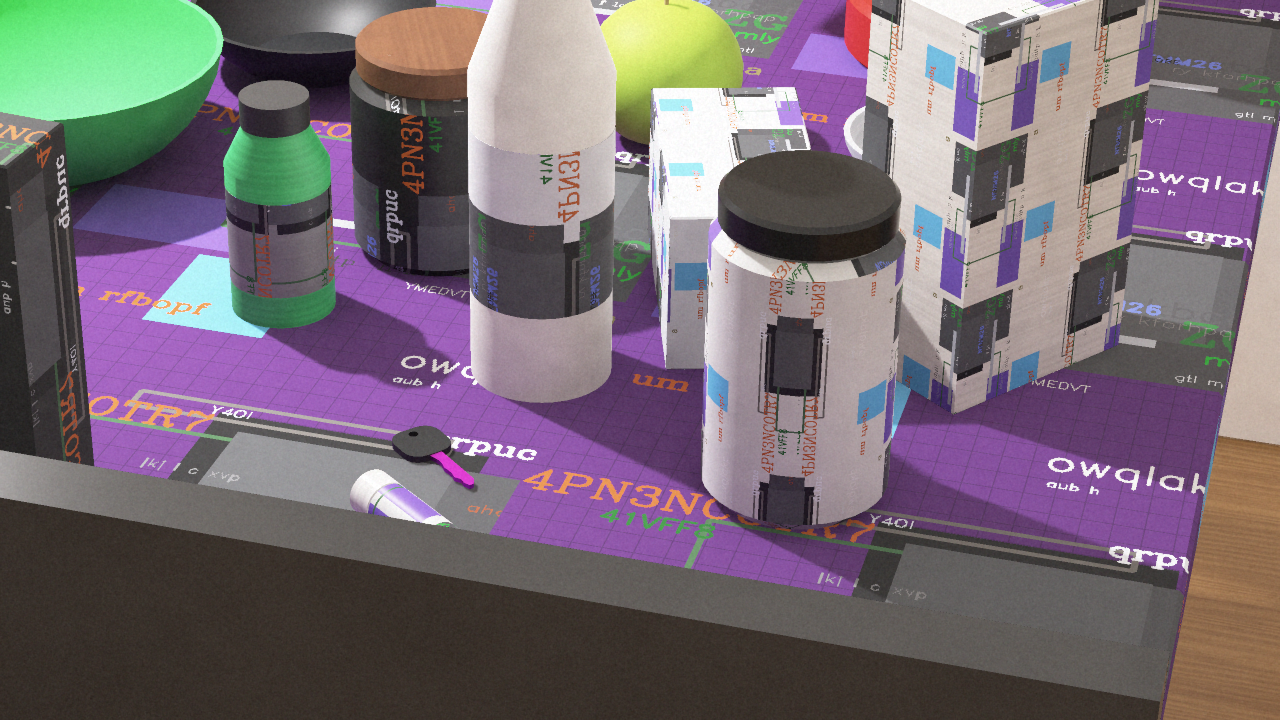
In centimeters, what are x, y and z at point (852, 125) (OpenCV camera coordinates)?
(10.3, -11.3, 138.1)

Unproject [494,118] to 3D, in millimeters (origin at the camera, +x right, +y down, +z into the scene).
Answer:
(-58, -96, 1135)

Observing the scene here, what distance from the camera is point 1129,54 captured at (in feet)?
3.824

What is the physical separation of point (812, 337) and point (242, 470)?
9.56 inches

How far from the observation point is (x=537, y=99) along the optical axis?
1.125 metres

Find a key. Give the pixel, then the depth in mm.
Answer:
[429,449], 1155 mm

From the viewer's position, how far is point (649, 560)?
1.094 meters

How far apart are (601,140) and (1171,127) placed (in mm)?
408

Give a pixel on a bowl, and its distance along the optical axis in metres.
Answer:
[298, 34], 1.509 metres

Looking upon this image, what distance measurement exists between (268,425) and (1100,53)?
37.1cm

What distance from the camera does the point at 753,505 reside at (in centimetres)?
110.7

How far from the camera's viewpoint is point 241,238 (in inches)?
48.34

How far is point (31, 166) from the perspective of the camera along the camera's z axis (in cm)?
99.2

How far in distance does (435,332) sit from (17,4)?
332 mm

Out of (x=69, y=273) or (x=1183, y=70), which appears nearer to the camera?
(x=69, y=273)

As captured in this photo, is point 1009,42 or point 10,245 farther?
point 1009,42

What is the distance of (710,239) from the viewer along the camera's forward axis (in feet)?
3.543

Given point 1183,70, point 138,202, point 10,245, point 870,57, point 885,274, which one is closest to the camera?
point 10,245

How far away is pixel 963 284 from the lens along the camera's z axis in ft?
3.807
